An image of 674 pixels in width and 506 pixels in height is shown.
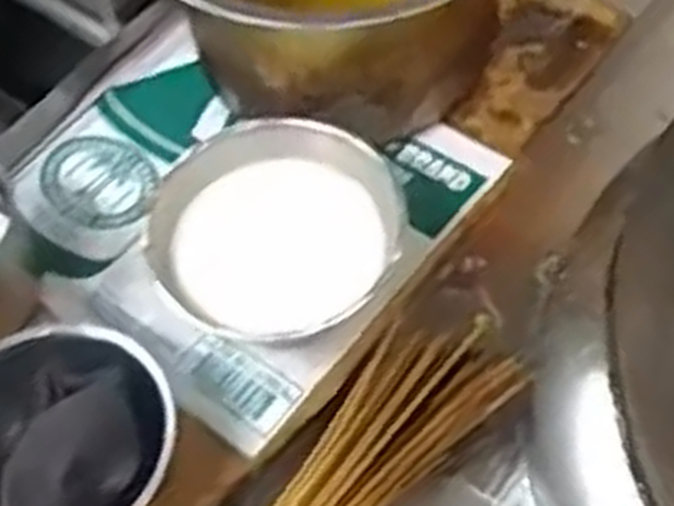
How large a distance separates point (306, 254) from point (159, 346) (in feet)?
0.409

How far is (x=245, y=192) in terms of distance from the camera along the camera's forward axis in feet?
2.488

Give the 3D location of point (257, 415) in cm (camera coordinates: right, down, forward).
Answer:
(-5.3, 10.7, 72.3)

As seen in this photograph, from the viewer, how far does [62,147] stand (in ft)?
2.812

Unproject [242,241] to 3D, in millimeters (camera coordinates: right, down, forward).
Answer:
(-63, -8, 742)

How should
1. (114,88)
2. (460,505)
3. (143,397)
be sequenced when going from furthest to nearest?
(114,88) > (460,505) > (143,397)

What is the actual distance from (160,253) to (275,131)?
0.374 ft

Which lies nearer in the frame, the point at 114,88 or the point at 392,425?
the point at 392,425

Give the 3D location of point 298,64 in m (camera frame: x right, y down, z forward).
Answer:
(-0.026, -0.129, 0.768)

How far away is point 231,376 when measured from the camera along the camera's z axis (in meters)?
0.740

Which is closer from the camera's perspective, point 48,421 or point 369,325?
point 48,421

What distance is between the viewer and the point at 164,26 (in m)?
0.903

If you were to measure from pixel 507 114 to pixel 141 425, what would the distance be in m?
0.375

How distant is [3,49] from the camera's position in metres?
1.465

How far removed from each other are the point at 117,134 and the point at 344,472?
0.347 m

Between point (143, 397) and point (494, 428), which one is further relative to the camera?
point (494, 428)

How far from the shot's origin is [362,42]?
0.758 m

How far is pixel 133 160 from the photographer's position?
0.848 m

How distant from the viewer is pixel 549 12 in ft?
2.923

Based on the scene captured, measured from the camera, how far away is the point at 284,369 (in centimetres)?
73.6

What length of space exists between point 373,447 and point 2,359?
24.4cm

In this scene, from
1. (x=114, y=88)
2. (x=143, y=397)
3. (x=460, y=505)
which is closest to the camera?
(x=143, y=397)

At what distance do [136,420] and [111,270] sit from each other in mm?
162
